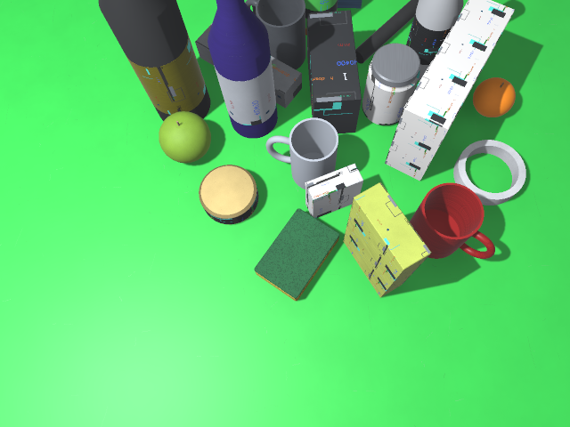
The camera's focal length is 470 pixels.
Input: is the camera less than 40 centimetres away from the box at (383, 240)
Output: No
Input: Taking 50 centimetres as the threshold, is the mug at (451, 220) beyond it from the camera?
Output: Yes
Input: Depth of the spot at pixel (218, 169) from the viewer? Measure in centimeters. Don't use digits.
Output: Sixty-nine centimetres
Input: Determine the distance from the box at (383, 240) to the mug at (451, 220). Measure in centimeters. Don't use digits.
Output: Twenty-two centimetres
Input: Need depth of the spot at pixel (133, 5) from the camera. Measure in centimeters. Don't use digits.
Output: Fifty-three centimetres
Input: What's the camera depth reading for the spot at pixel (422, 187)? Measure in centimeters. Don't use digits.
Output: Seventy-one centimetres
Input: Now determine: the spot at pixel (166, 320) or the spot at pixel (200, 37), which is farther from the camera?
Output: The spot at pixel (200, 37)
Input: I want to know how far the spot at pixel (542, 307) is from the camera. Measure in centimeters. Don't use digits.
Output: Sixty-four centimetres
